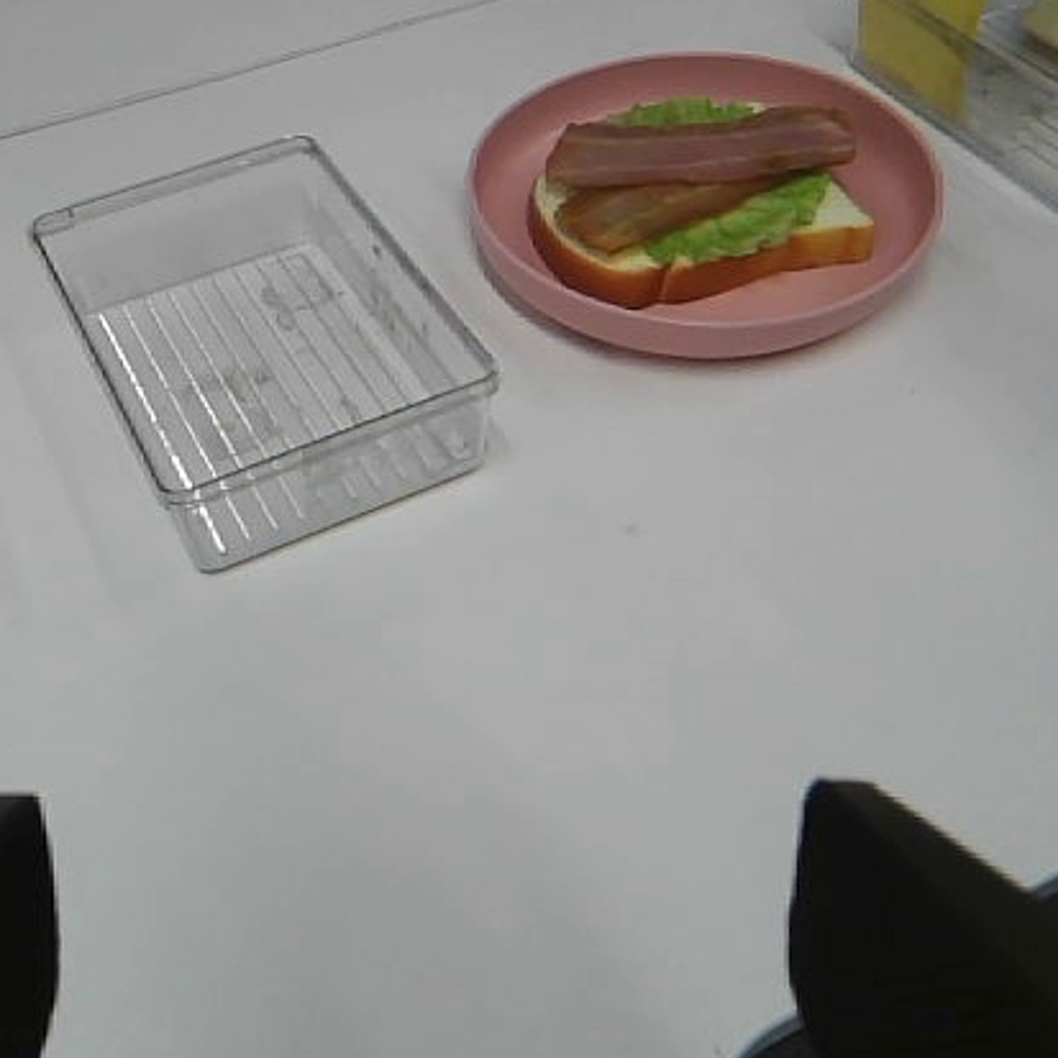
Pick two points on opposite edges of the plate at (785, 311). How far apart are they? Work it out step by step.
Physical span: about 20.4 cm
Opposite edges: (472, 206), (941, 206)
Span in the image = 941 - 472 = 469 px
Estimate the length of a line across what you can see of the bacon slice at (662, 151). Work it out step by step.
Physical span: about 13.6 cm
Opposite edges: (545, 161), (852, 135)
Span in the image = sqrt((852 - 545)^2 + (161 - 135)^2) = 308 px
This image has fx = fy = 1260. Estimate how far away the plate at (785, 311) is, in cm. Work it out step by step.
Depth = focal length * physical span / span in the image = 1260 * 20.4 / 469 = 54.8 cm
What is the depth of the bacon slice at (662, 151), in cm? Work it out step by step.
Depth = focal length * physical span / span in the image = 1260 * 13.6 / 308 = 55.6 cm
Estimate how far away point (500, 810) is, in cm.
40.1
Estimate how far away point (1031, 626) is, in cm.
43.7
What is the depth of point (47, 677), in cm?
44.5
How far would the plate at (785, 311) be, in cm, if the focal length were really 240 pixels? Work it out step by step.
Depth = focal length * physical span / span in the image = 240 * 20.4 / 469 = 10.4 cm
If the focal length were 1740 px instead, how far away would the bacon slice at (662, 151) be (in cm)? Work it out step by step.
Depth = focal length * physical span / span in the image = 1740 * 13.6 / 308 = 76.8 cm
